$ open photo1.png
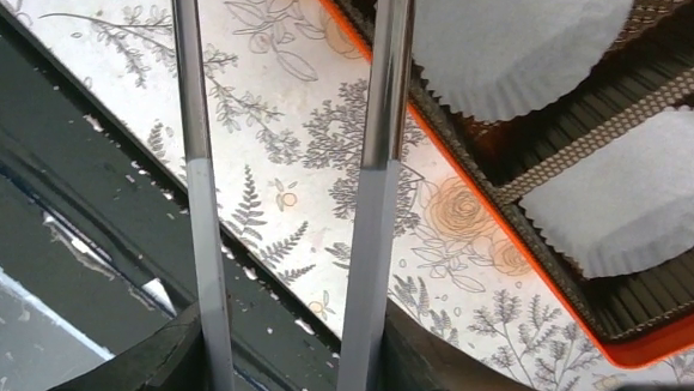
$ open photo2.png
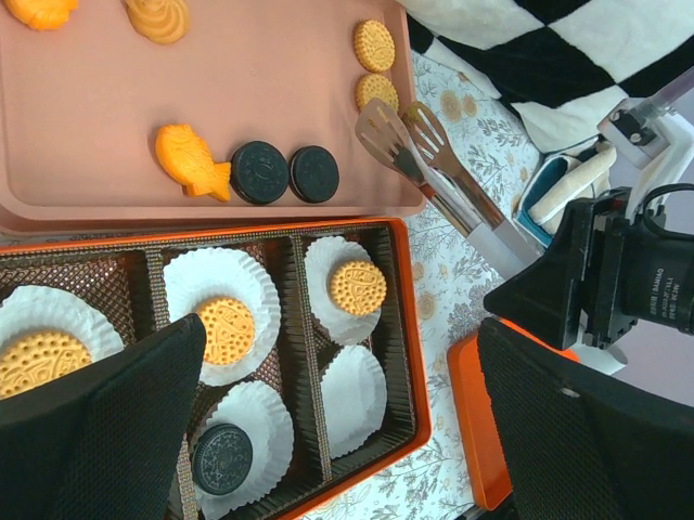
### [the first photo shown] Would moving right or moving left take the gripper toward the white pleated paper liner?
right

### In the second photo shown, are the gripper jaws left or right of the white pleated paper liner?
right

